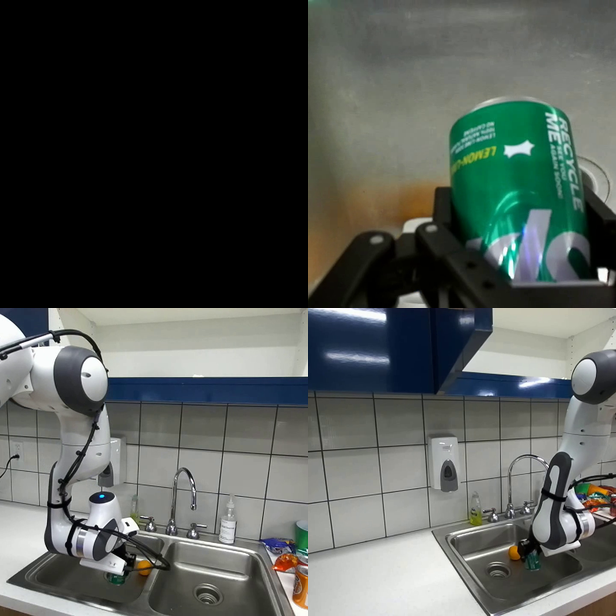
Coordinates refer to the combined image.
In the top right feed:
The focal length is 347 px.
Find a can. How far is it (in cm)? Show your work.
Position in the image: (511, 172)
Edge pixels: (452, 198), (582, 184)
Span in the image = √((582 − 452)² + (198 − 184)²) = 131 px
Physical span ≈ 5.3 cm
Distance from the camera = focal length × physical span / span in the image = 347 × 5.3 / 131 = 14.0 cm
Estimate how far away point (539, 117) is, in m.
0.142
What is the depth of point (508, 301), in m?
0.080
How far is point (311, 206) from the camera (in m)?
0.207
